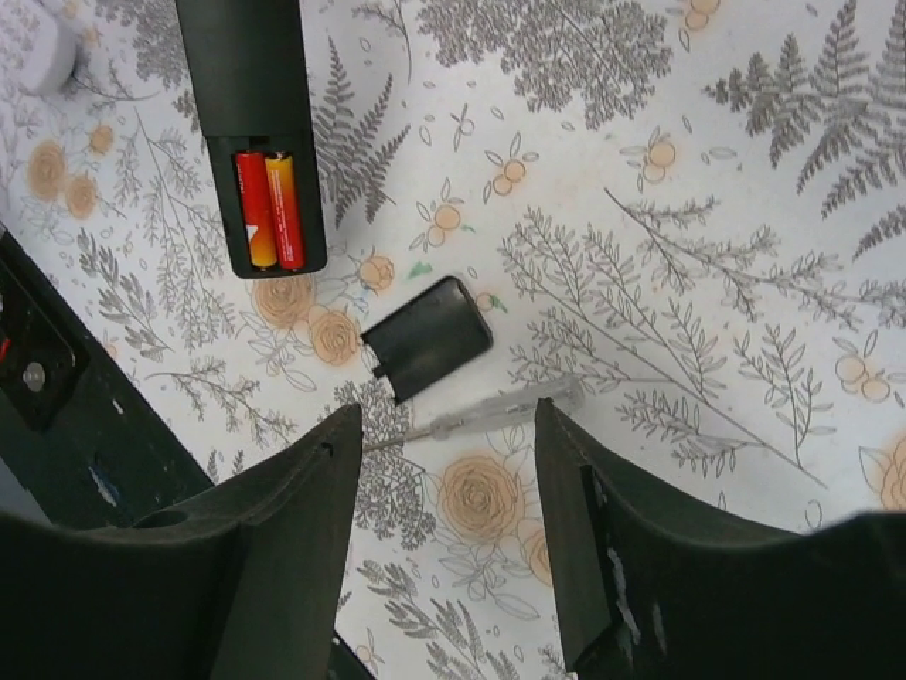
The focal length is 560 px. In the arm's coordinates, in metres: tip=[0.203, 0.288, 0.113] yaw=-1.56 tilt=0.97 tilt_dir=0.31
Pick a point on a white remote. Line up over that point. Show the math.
White remote: pixel (38, 46)
Where the gripper would land: (533, 399)
Offset right in the image ≈ -0.303 m
Offset up in the image ≈ 0.207 m
Image right, in the arm's axes = (cos(yaw), sin(yaw)) = (cos(-1.56), sin(-1.56)) = (0.011, -1.000)
Image up, in the arm's axes = (-sin(yaw), cos(yaw)) = (1.000, 0.011)
Move = offset right · image right + offset up · image up = -0.303 · (0.011, -1.000) + 0.207 · (1.000, 0.011) = (0.204, 0.305) m
Target = tip + move = (0.203, 0.288) + (0.204, 0.305) = (0.407, 0.593) m
Distance to move = √(0.204² + 0.305²) = 0.367 m
Already lined up (within 0.02 m)? 0.367 ≥ 0.02, so no
